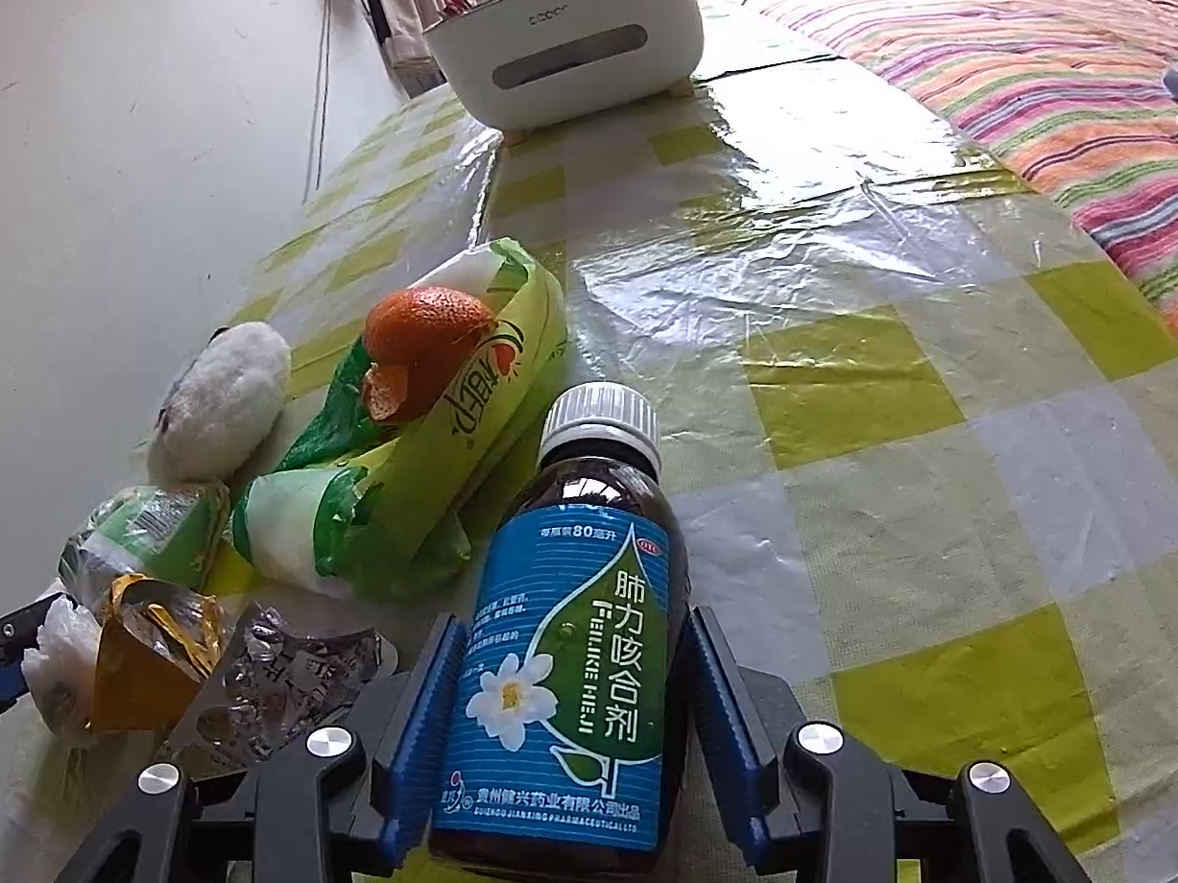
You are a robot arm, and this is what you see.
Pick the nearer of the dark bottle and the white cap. dark bottle
